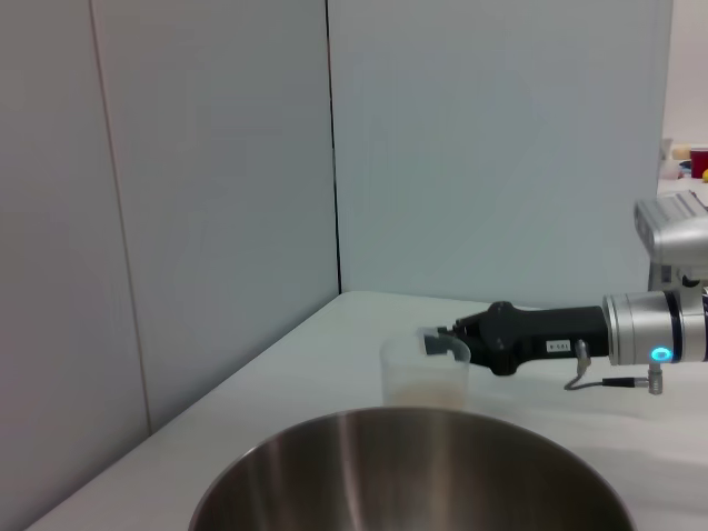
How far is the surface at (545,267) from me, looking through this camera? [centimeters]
Maybe 84.5 centimeters.
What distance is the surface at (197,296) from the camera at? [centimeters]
65.6 centimeters.
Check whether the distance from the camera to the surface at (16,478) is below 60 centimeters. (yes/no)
Yes.
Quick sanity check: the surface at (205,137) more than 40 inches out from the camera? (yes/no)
No.
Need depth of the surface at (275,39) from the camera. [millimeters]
It's 729 millimeters away.
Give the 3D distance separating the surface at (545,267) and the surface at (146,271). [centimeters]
That's roughly 49.1 centimeters.
